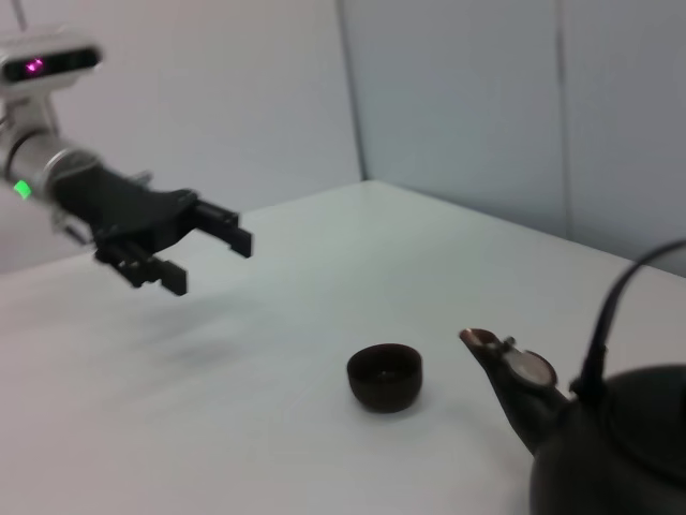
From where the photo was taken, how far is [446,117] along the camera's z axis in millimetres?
806

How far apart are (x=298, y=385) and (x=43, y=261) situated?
50.1cm

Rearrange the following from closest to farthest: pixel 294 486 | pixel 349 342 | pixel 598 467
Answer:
pixel 598 467, pixel 294 486, pixel 349 342

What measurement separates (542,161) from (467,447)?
1.313 feet

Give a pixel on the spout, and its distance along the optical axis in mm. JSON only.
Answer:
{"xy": [502, 362], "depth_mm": 310}

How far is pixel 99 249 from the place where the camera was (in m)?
0.480

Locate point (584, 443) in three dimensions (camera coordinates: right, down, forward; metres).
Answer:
(0.093, 0.073, 0.260)

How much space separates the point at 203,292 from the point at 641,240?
1.414 ft

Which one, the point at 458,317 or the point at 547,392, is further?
the point at 458,317

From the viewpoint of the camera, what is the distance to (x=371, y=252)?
0.711 meters

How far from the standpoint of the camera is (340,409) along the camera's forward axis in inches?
17.26

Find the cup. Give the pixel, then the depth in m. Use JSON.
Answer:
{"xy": [384, 376], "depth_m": 0.439}

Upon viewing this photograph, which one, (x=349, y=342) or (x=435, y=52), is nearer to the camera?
(x=349, y=342)

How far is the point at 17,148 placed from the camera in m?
0.501

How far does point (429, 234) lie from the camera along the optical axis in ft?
2.425

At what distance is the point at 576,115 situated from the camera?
0.637 metres

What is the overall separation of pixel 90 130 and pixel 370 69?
1.235ft

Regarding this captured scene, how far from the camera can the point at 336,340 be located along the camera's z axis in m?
0.529

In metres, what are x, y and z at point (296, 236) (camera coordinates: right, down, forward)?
(-0.066, -0.028, 0.798)
